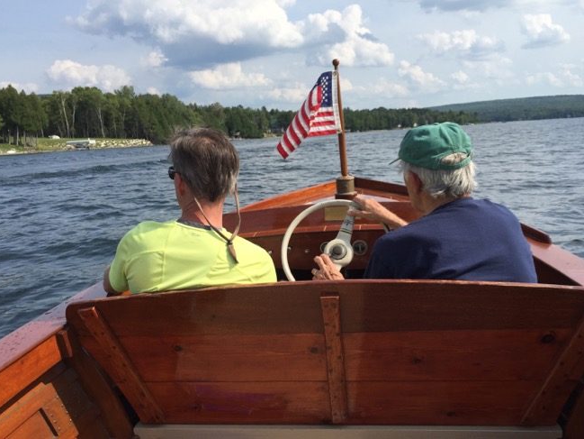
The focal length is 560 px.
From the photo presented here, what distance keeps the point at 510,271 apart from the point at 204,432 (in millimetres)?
1300

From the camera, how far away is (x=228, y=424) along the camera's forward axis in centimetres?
219

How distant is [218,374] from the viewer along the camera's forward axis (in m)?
2.04

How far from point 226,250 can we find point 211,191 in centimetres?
22

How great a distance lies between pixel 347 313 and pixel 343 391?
0.37 metres

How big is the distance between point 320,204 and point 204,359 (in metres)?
1.19

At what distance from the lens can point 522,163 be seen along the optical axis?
22.5 meters

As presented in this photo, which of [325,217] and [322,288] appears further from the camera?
[325,217]

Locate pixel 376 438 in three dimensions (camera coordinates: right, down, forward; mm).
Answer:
(314, 812, 2082)

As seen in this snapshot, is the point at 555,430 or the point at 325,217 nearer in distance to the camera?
the point at 555,430

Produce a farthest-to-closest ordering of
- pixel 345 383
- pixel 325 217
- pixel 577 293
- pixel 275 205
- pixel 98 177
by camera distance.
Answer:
pixel 98 177 > pixel 275 205 > pixel 325 217 > pixel 345 383 > pixel 577 293

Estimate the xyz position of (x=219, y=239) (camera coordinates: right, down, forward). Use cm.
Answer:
(-27, 7, 207)

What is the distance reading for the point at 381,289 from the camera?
68.3 inches

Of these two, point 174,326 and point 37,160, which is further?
point 37,160

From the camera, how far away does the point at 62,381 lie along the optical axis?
220cm

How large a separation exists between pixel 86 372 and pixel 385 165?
76.3 ft

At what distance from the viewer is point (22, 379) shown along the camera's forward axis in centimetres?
200

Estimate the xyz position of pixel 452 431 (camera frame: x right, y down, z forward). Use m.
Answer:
(0.58, 0.77, 2.03)

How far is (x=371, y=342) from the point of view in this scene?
1.86 meters

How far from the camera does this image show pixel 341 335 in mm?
1851

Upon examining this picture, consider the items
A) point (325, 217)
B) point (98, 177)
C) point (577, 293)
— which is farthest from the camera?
point (98, 177)

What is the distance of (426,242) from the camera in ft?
6.15

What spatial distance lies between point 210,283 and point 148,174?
25.8 m
